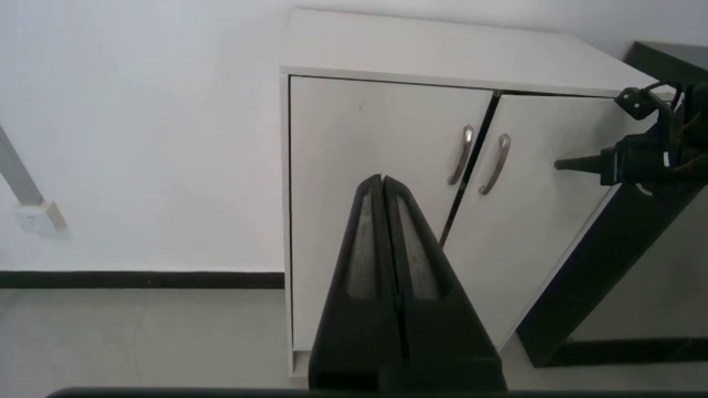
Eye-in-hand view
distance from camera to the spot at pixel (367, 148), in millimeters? about 420 millimeters
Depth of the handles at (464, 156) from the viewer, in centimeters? about 42.7 centimeters
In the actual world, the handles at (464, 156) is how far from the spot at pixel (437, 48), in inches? about 5.7 inches
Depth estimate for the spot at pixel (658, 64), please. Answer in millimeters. about 586 millimeters
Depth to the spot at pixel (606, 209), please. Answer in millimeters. about 677 millimeters
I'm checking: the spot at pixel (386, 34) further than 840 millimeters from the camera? no
